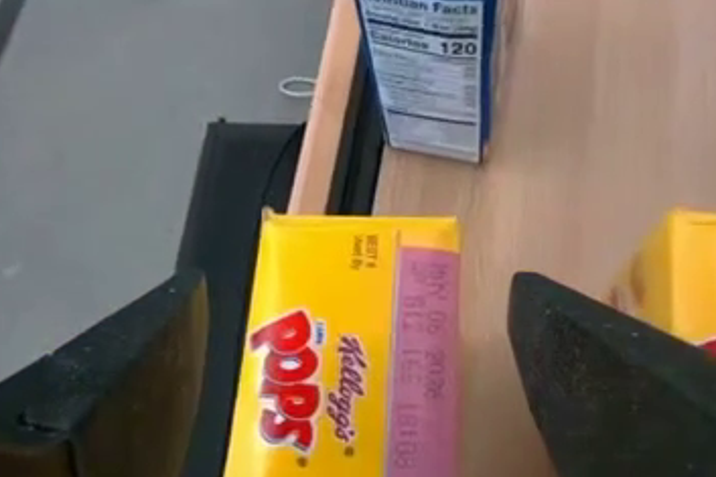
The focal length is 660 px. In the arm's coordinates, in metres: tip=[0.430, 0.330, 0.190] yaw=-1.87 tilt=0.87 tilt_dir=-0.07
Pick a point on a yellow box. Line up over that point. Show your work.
Yellow box: pixel (343, 372)
Spot straight below the gripper: (375, 323)
Gap right in the picture ≈ -0.006 m
Gap up in the picture ≈ -0.008 m
Picture right, in the arm's axes = (cos(yaw), sin(yaw)) = (cos(-1.87), sin(-1.87)) = (-0.295, -0.956)
Picture up, in the arm's axes = (-sin(yaw), cos(yaw)) = (0.956, -0.295)
Move = gap right · picture right + gap up · picture up = -0.006 · (-0.295, -0.956) + (-0.008) · (0.956, -0.295) = (-0.006, 0.008) m
Goal = tip + move = (0.430, 0.330) + (-0.006, 0.008) = (0.424, 0.338) m
Length of the move = √((-0.006)² + 0.008²) = 0.010 m
Lined up before moving (within 0.02 m)? 0.010 < 0.02, so yes
